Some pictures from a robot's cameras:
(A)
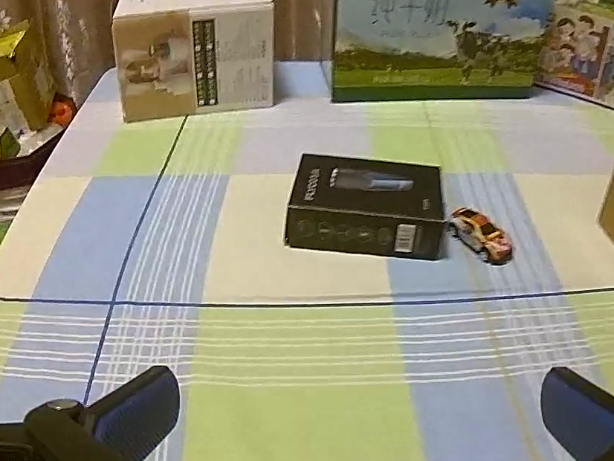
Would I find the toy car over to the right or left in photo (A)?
right
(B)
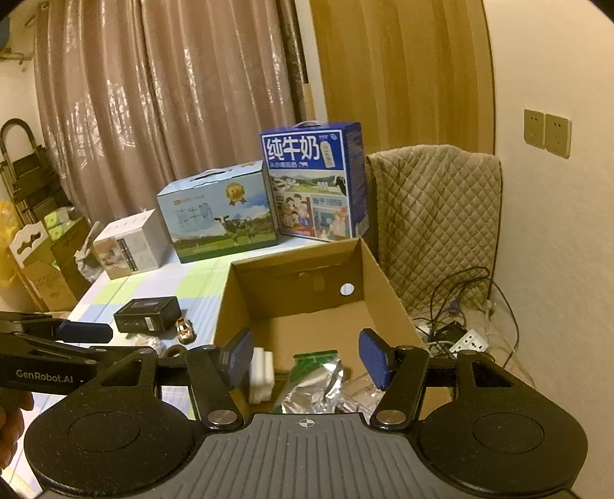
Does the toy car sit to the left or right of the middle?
left
